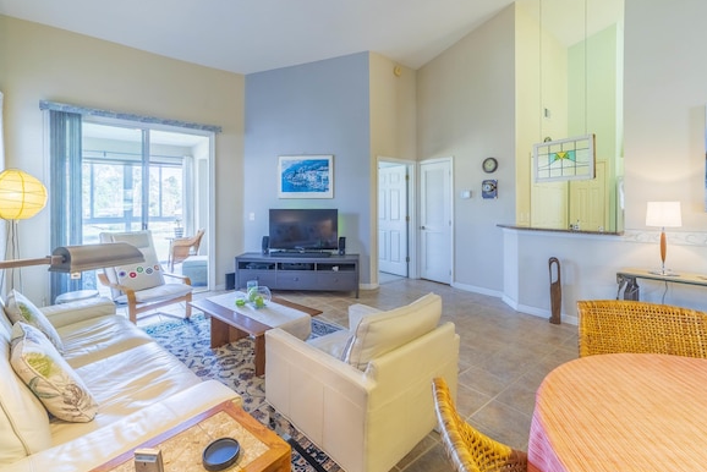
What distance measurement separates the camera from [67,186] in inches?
146

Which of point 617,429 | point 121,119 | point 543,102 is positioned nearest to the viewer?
point 617,429

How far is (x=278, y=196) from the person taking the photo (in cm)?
522

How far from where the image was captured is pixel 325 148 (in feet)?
16.9

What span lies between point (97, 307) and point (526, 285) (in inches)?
175

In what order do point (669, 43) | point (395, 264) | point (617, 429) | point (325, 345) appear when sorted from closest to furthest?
point (617, 429) → point (325, 345) → point (669, 43) → point (395, 264)

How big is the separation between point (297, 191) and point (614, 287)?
13.6ft

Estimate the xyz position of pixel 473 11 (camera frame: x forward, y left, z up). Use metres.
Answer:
(4.45, -1.62, 3.03)

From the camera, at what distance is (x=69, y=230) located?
3.74m

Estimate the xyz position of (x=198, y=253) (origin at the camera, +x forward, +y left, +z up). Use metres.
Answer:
(5.80, 2.79, -0.32)

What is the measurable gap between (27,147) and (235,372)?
3533 millimetres

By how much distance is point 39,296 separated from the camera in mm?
3659

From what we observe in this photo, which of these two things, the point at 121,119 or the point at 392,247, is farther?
the point at 392,247

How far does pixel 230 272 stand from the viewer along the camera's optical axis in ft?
16.9

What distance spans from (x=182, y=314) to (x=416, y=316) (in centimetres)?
317

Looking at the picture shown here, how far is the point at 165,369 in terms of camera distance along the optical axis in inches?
69.6

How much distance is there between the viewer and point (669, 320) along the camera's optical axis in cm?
162

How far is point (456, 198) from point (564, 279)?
199 centimetres

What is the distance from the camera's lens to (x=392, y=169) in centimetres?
605

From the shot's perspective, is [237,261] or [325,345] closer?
[325,345]

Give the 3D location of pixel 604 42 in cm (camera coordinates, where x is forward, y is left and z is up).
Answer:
(558, -418, 324)

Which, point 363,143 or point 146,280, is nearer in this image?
point 146,280

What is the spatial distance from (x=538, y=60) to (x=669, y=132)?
2445mm
